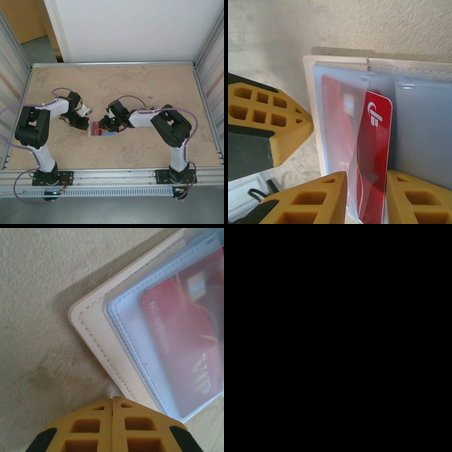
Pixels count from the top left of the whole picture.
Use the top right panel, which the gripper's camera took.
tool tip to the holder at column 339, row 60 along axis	0.04 m
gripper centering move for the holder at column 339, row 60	Left by 0.02 m, up by 0.05 m
